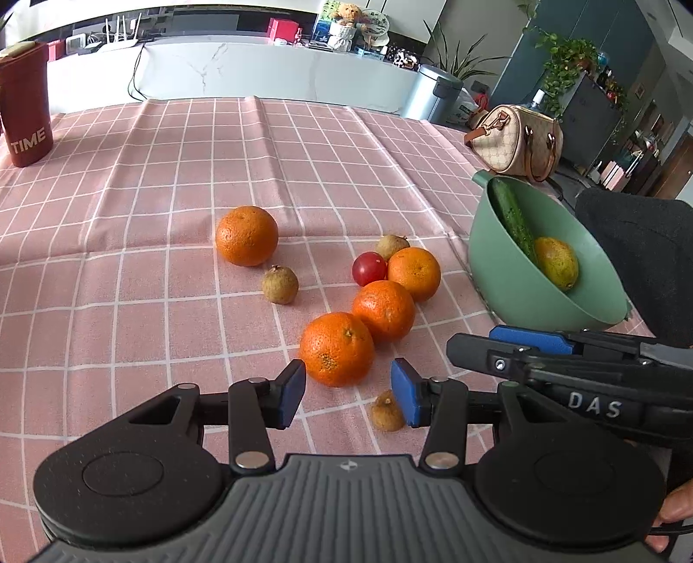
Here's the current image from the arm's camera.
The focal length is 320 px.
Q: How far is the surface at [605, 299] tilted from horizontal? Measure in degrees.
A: 79°.
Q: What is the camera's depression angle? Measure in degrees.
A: 47°.
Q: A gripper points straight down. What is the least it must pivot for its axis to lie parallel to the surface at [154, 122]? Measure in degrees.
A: 90°.
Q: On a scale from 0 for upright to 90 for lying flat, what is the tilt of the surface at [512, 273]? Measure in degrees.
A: 15°.
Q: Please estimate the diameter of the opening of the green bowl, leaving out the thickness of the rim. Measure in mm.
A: 187 mm.
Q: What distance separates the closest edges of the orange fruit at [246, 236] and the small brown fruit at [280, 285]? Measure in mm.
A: 13 mm.
